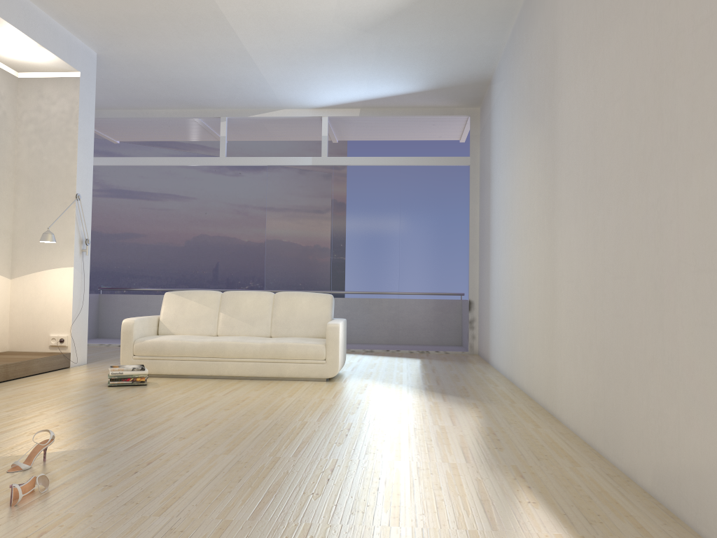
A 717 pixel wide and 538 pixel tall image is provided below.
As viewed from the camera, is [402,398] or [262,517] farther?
[402,398]

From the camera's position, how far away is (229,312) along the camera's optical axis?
6624 mm

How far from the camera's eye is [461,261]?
29.6 ft

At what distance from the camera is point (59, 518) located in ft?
7.51

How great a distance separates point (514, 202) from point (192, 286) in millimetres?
9660

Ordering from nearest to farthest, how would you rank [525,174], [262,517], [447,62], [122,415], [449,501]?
[262,517] → [449,501] → [122,415] → [525,174] → [447,62]

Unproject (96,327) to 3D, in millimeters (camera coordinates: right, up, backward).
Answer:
(-4406, -982, -10432)

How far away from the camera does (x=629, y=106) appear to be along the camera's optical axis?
2.98m

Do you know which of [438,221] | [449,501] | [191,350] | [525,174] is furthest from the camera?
[438,221]

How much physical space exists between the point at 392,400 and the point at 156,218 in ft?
33.2

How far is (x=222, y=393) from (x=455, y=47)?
4.46 m

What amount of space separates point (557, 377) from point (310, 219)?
5523 mm

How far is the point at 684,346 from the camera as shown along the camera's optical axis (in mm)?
2366

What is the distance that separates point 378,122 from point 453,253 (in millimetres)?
2368

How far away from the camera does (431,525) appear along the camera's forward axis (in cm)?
228

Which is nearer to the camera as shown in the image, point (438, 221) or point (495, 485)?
point (495, 485)

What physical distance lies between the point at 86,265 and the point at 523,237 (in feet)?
15.7

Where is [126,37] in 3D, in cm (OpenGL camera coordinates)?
(-252, 251, -673)

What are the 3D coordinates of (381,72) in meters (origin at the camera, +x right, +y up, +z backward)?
(0.29, 2.43, -7.68)

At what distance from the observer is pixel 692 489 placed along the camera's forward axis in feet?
7.51

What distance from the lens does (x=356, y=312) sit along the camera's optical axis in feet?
29.9

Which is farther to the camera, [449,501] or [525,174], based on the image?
[525,174]

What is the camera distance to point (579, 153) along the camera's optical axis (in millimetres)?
3828
